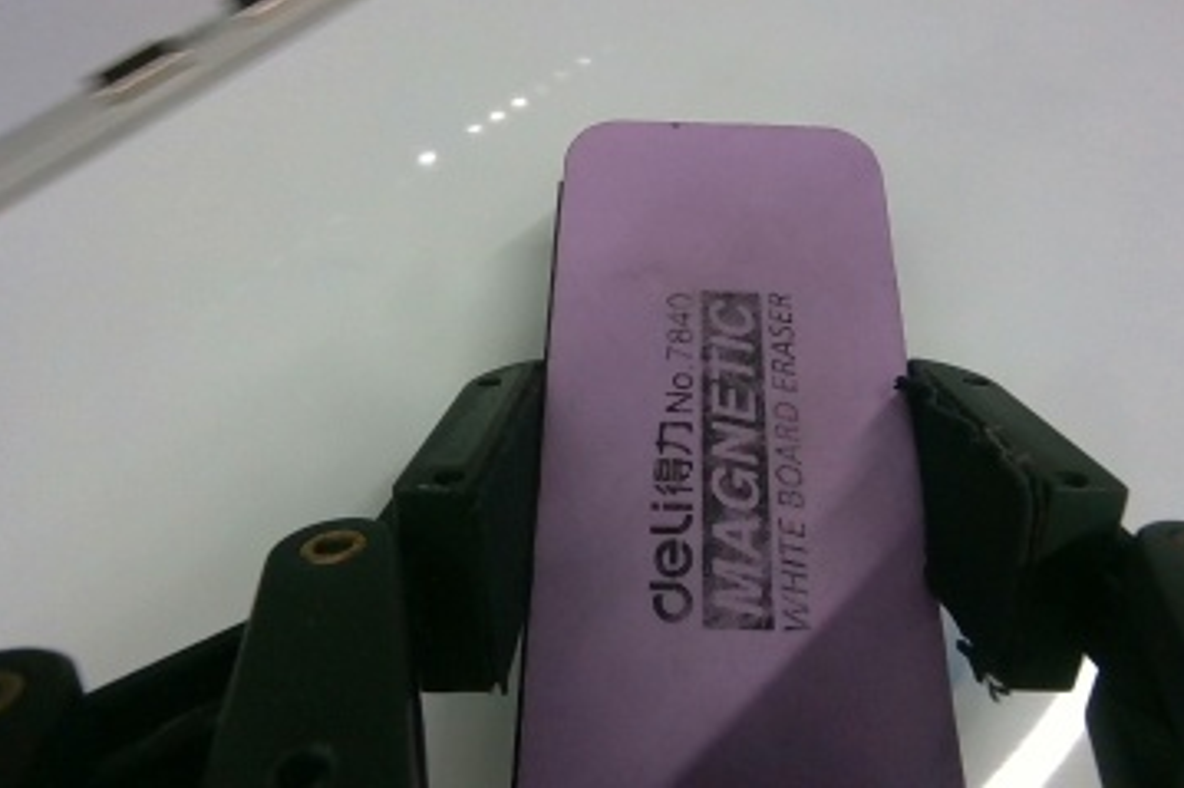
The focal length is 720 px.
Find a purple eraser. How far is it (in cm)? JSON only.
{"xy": [737, 664], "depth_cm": 7.7}
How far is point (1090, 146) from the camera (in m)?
0.15
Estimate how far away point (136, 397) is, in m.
0.13
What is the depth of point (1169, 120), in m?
0.15
